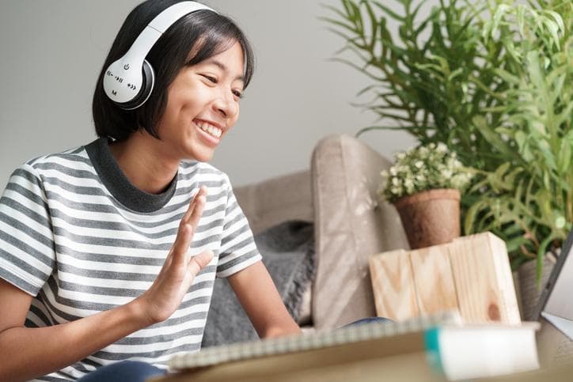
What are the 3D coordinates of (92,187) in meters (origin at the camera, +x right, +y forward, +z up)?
(-0.29, 1.09, 0.01)

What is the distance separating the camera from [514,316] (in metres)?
1.61

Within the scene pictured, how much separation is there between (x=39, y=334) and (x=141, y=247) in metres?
0.23

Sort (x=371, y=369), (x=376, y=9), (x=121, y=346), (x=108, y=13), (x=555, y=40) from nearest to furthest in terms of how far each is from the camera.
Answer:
(x=371, y=369)
(x=121, y=346)
(x=555, y=40)
(x=376, y=9)
(x=108, y=13)

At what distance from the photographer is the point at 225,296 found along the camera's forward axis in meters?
1.99

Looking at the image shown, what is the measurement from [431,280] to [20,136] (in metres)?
2.54

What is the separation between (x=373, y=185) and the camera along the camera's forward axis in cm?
198

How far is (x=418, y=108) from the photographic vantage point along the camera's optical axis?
2086mm

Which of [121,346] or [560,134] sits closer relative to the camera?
[121,346]

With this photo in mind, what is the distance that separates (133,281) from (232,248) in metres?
0.22

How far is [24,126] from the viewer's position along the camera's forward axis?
356 centimetres

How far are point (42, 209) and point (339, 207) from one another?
3.24ft

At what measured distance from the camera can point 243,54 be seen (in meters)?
1.17

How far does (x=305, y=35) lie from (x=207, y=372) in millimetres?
2486

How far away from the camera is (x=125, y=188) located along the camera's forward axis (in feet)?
3.60

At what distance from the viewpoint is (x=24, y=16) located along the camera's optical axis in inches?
145

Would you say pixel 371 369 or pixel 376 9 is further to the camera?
pixel 376 9

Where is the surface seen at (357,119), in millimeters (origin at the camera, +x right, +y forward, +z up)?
(259, 2662, 261)

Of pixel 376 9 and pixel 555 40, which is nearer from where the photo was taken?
pixel 555 40

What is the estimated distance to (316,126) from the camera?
2770 mm

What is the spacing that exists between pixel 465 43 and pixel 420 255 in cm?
59

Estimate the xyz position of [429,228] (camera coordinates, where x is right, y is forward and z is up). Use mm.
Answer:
(349, 1778, -93)

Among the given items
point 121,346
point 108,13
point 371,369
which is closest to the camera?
point 371,369
